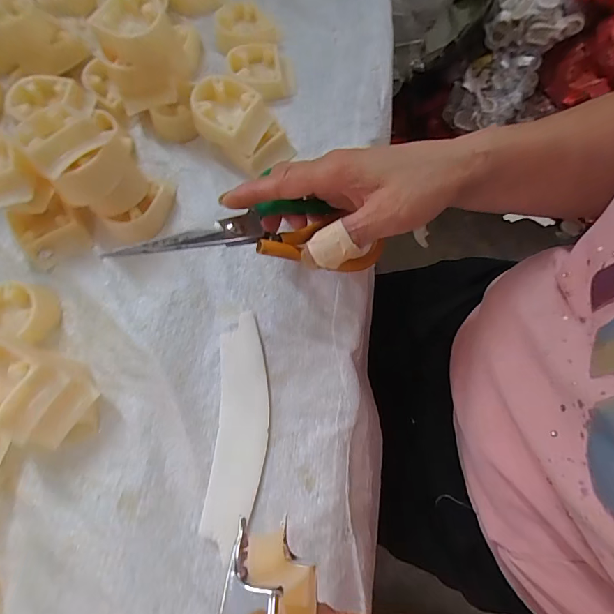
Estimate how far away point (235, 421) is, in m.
0.27
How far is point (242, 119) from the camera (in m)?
0.30
